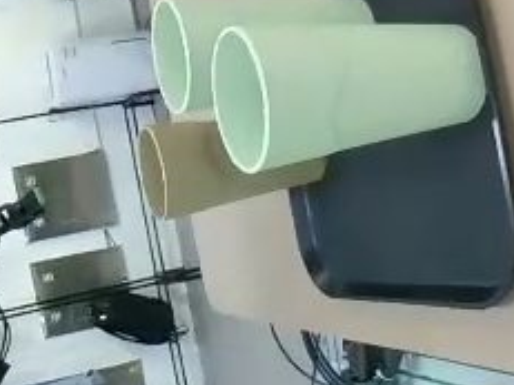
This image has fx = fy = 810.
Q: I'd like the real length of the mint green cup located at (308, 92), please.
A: around 16.9 centimetres
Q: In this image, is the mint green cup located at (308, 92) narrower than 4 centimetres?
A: Nope.
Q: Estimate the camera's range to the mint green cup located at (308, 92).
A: 43.3 centimetres or so.
